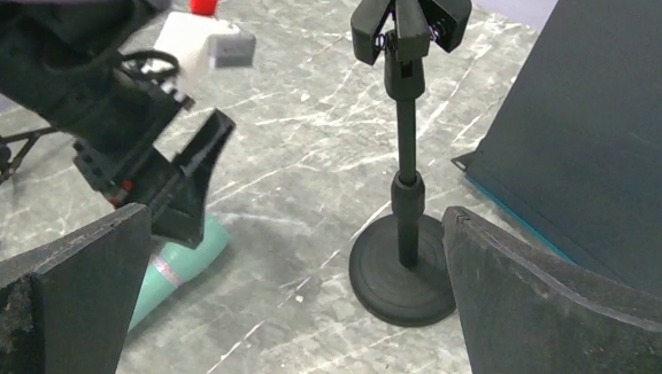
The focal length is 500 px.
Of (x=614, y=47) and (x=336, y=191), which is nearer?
(x=614, y=47)

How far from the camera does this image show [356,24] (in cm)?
21.0

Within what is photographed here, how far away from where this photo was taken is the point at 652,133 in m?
0.362

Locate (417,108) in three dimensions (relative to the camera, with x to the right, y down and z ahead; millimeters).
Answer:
(101, -93, 582)

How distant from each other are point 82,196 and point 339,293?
327 millimetres

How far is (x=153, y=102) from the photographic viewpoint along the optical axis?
1.121 ft

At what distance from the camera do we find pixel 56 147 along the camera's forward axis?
62.2 cm

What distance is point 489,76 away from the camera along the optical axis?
596 millimetres

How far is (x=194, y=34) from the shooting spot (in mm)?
341

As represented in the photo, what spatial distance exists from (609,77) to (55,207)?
57.3 centimetres

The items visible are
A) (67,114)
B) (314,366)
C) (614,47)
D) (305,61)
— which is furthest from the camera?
(305,61)

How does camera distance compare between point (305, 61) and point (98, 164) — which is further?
point (305, 61)

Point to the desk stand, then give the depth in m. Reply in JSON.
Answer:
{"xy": [406, 168], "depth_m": 0.335}

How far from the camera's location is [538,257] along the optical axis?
10.3 cm

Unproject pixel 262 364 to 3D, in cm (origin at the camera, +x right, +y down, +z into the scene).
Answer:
(-6.0, 15.4, 44.4)

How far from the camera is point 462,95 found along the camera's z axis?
0.584m

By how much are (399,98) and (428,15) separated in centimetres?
6.3

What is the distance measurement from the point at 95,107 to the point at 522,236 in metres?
0.383
